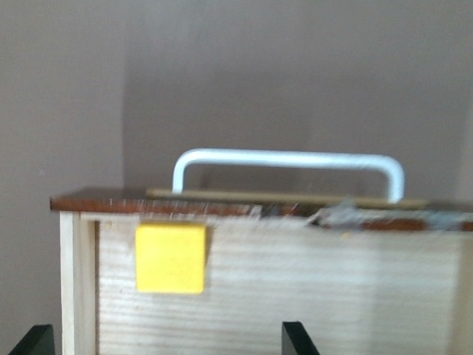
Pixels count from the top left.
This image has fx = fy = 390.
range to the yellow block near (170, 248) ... 27.7 centimeters
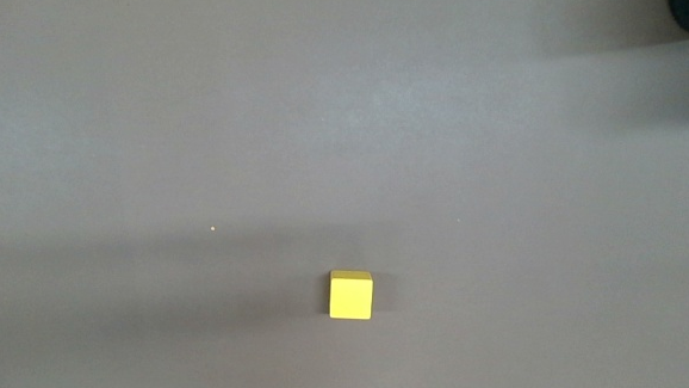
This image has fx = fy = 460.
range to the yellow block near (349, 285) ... 54.5 centimeters
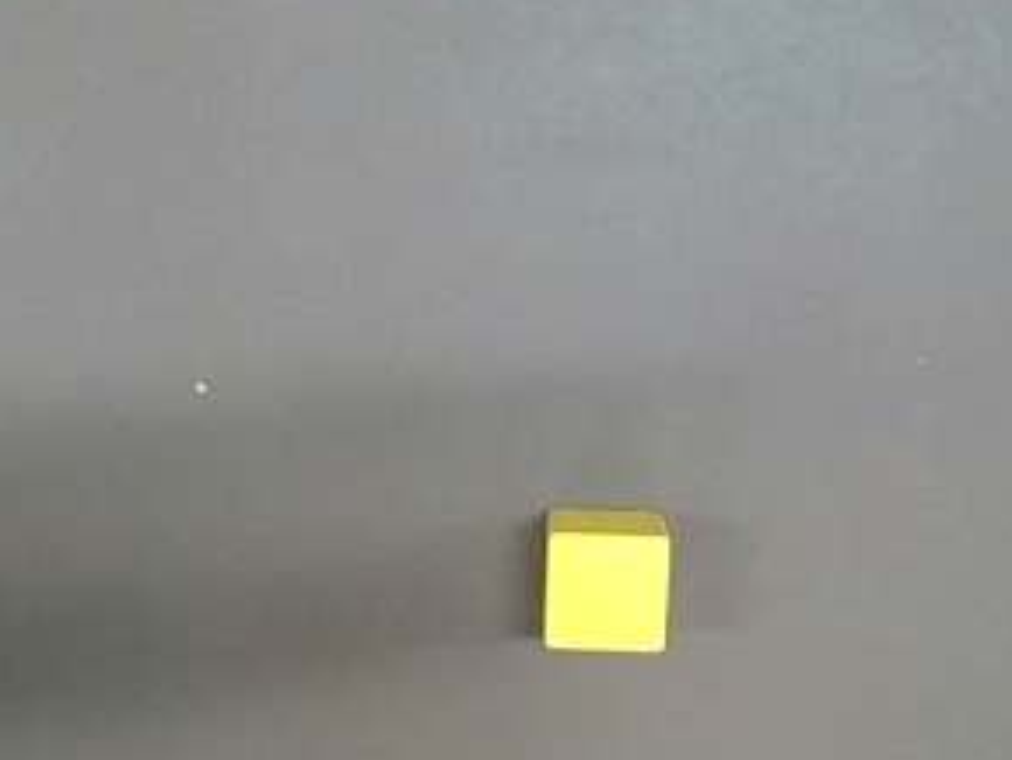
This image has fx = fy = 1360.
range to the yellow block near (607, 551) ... 54.4 centimeters
